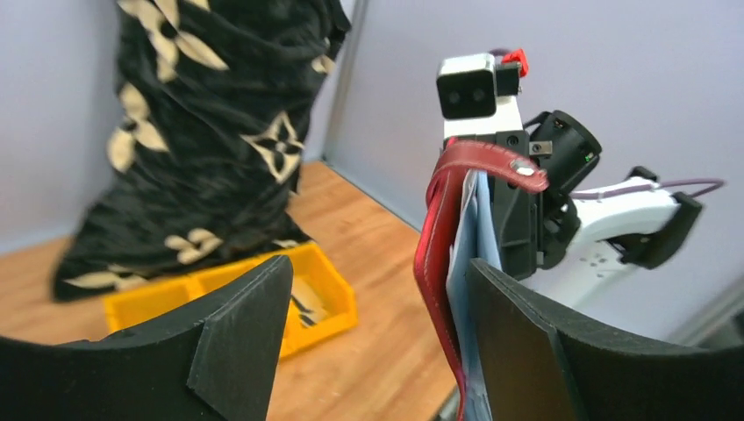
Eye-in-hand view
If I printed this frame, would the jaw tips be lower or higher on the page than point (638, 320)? Higher
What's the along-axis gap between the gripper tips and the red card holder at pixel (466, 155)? 3.2 centimetres
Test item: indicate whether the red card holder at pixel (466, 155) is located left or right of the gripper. Right
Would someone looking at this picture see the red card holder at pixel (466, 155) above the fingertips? Yes
